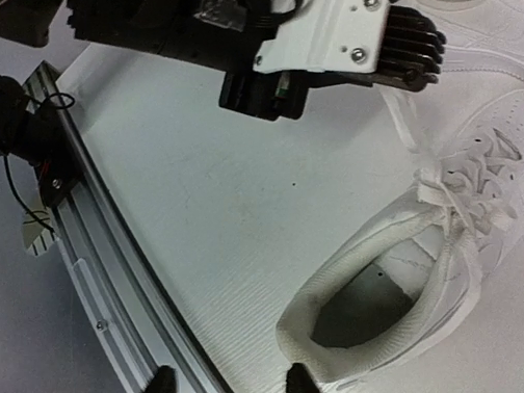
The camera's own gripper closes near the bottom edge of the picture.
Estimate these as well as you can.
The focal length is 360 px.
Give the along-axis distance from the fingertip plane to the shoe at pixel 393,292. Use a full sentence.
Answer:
The approach-axis offset between the TCP and the shoe at pixel 393,292 is 0.093 meters.
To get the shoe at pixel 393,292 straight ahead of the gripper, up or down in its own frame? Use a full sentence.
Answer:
In the gripper frame, the vertical direction toward the shoe at pixel 393,292 is down.
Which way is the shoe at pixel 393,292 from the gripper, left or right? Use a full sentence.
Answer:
To grasp the shoe at pixel 393,292, the jaws have to slide right.
